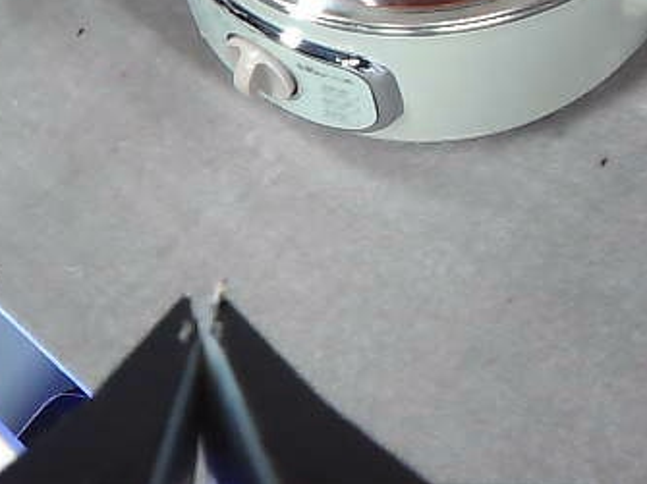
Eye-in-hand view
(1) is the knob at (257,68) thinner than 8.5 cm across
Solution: Yep
